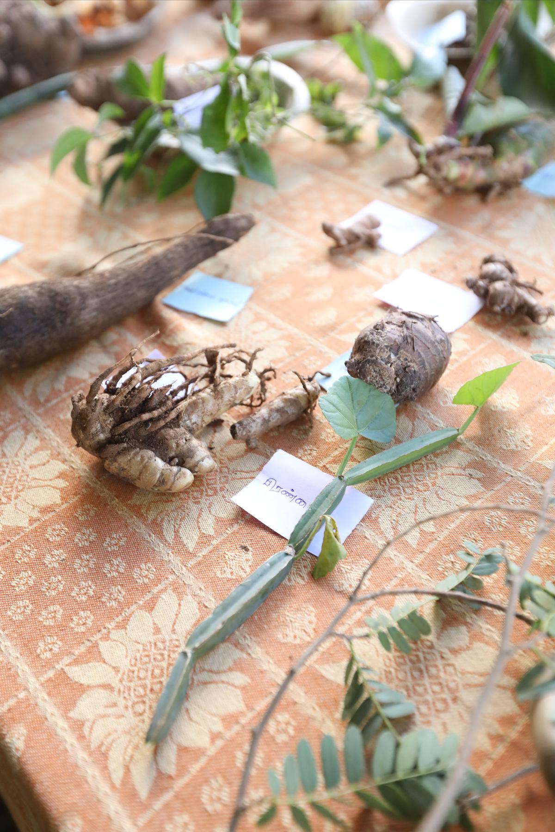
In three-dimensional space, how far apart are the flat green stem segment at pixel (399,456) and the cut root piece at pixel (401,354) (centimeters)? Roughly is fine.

About 7 cm.

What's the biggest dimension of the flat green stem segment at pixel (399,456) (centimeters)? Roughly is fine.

I'd guess 9 cm.

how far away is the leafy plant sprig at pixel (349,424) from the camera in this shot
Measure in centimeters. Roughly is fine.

That's 59 cm.

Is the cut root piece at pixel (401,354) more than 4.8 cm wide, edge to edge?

Yes

